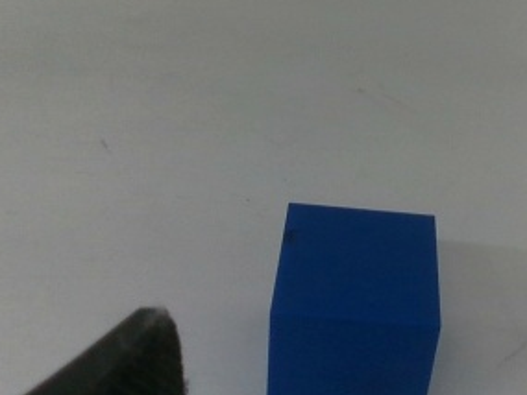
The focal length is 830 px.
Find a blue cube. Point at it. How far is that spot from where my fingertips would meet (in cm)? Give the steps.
Where the fingertips would meet: pixel (424, 371), depth ≈ 11.9 cm
Blue cube: pixel (354, 311), depth ≈ 24.0 cm
Ahead = object depth - fingertip depth = 24.0 - 11.9 = 12.1 cm
Right of the fingertips ≈ -1.3 cm
Down from the fingertips ≈ 1.5 cm
Straight-line distance = √(ahead² + right² + down²) = √(12.1² + (-1.3)² + 1.5²) = 12.3 cm
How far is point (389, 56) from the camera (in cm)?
47.7
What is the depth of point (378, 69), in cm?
46.4
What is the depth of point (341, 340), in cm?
24.3
